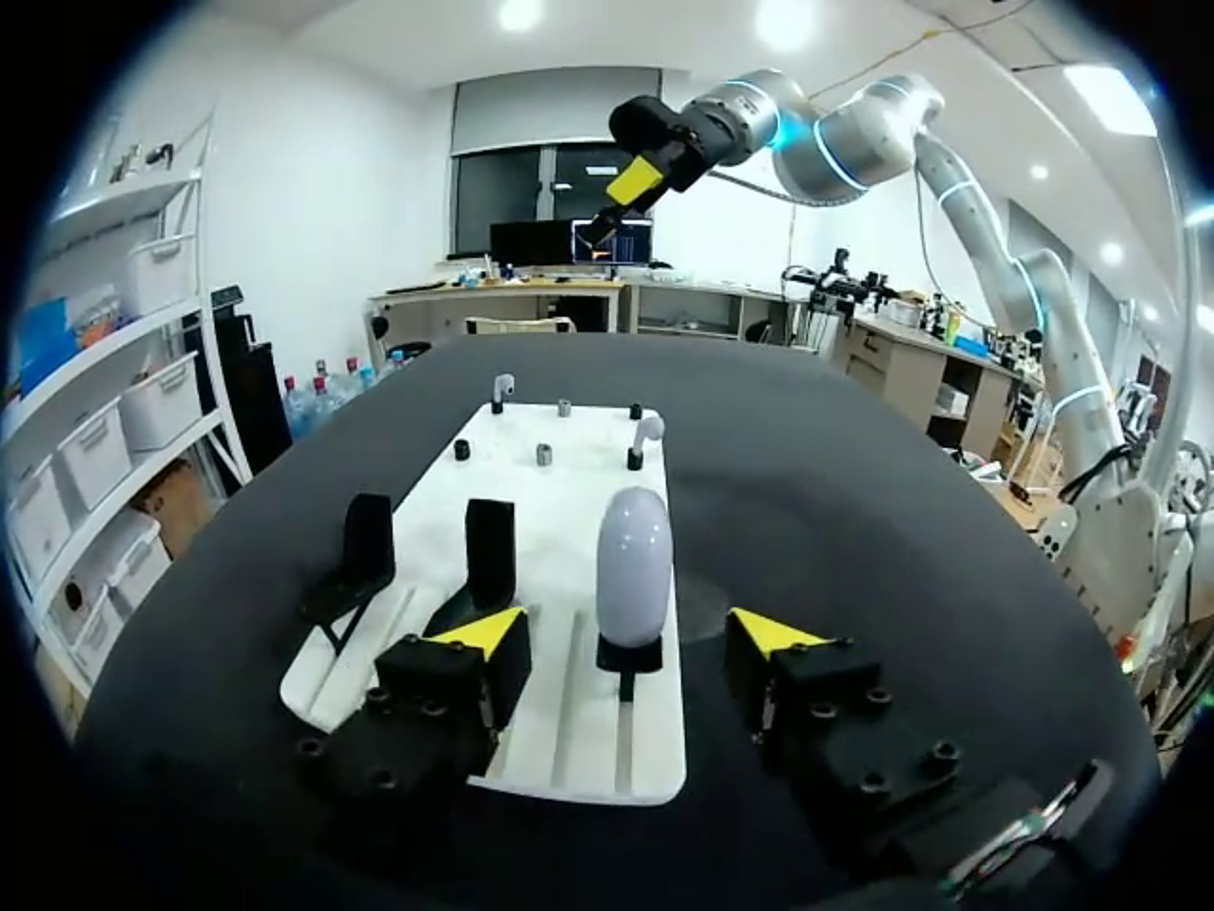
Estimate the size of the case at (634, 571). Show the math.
Actual size ≈ 5.2 cm
Endpoints: (634, 486), (634, 648)
Size in pixels = 648 − 486 = 162 px
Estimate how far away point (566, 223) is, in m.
2.248
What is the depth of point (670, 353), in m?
0.566
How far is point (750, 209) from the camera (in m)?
2.334
